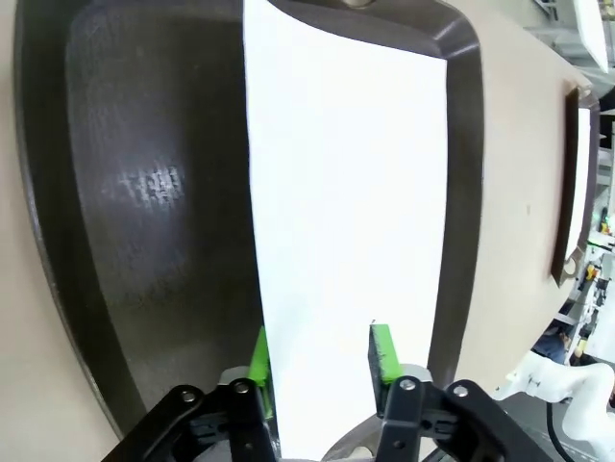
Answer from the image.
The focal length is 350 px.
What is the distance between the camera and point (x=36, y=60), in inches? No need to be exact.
3in
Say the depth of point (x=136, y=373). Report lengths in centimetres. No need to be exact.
16cm
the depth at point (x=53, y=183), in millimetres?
109mm
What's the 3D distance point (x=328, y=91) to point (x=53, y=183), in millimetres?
143mm
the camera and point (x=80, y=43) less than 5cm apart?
no
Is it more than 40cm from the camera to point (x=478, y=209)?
no
